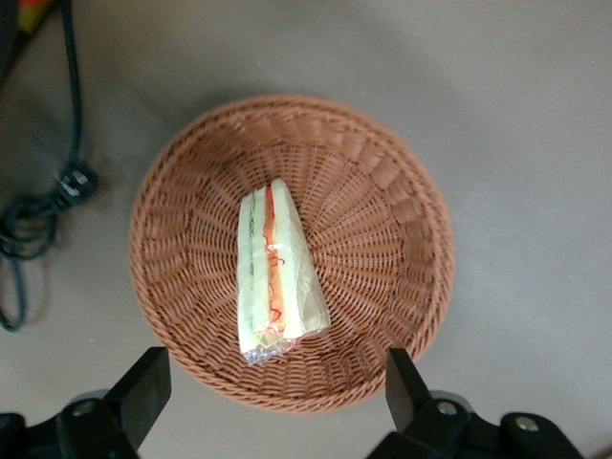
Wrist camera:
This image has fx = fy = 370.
1. Locate a sandwich with one point. Answer in JSON.
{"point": [277, 277]}
2. The basket @ (383, 191) is how far from the camera (millimetres)? Answer in JSON.
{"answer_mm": 352}
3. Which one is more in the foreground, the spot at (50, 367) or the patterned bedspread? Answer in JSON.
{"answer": null}
